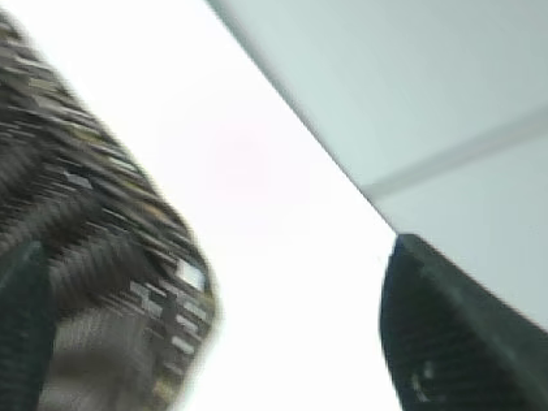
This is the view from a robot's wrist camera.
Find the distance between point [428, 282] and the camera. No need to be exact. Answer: about 10 cm
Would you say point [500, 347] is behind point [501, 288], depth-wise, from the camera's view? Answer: no
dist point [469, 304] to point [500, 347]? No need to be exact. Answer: about 1 cm
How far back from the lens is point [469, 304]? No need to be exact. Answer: about 10 cm
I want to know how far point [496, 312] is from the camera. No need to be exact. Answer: about 9 cm
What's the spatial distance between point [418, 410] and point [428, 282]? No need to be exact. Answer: about 2 cm
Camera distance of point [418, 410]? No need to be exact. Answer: about 11 cm
